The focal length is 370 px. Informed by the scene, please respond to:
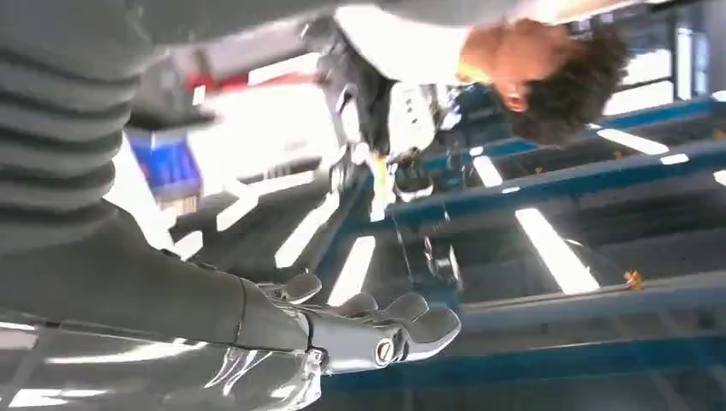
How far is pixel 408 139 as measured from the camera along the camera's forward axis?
77.69 inches

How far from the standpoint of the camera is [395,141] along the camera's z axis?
1948 mm

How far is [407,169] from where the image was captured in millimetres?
2111
